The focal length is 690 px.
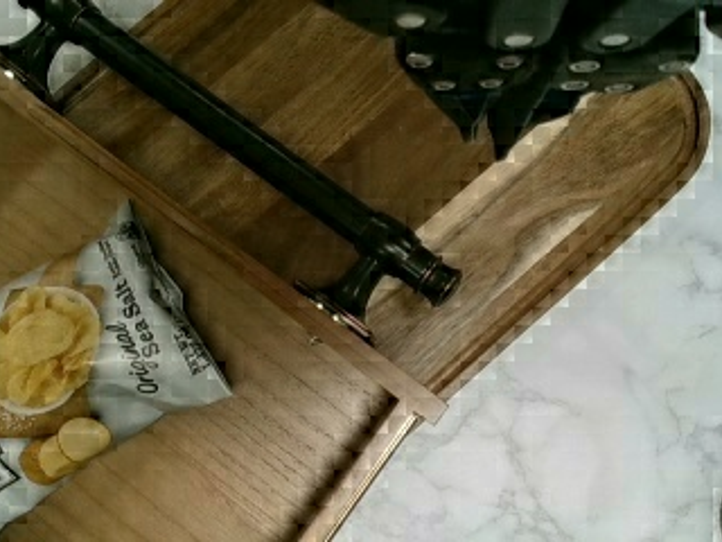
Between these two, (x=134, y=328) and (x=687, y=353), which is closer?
(x=134, y=328)

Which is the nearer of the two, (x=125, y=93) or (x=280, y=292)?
(x=280, y=292)

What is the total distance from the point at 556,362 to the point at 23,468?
1.023 ft

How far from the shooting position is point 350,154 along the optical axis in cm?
44.6

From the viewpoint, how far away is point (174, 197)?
1.459ft

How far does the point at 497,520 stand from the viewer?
0.426 meters

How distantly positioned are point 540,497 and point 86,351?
0.910 feet

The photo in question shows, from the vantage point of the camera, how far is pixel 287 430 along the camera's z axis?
407 mm

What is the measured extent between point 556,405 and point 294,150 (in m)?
0.230

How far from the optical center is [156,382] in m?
0.372

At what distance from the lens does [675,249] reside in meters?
0.445

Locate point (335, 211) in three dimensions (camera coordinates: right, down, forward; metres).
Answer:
(-0.014, -0.032, 0.372)

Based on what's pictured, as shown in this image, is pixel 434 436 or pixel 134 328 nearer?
pixel 134 328

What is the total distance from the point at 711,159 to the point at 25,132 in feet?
1.447

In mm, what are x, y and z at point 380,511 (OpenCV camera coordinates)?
(12, 147, 428)

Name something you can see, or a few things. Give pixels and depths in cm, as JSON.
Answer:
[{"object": "dark tray", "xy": [587, 193], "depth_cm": 43.9}, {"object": "black bar handle", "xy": [249, 145], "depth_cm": 37.7}]

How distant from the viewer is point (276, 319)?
1.369 feet

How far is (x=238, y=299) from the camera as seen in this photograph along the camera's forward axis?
0.419 metres
